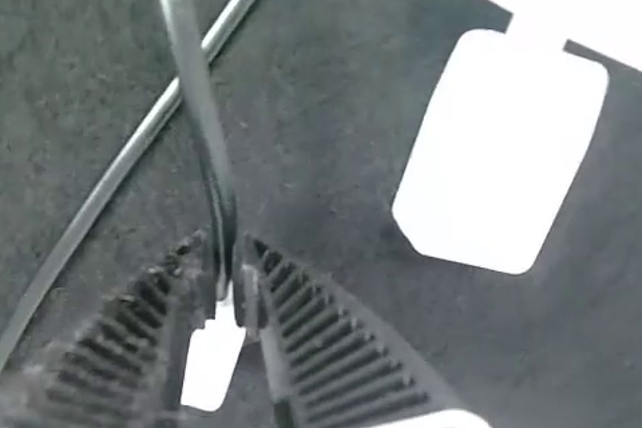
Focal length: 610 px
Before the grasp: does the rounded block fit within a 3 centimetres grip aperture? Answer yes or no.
No.

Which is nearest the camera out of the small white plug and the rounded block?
The rounded block.

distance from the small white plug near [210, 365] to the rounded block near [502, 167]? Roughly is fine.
9 centimetres.

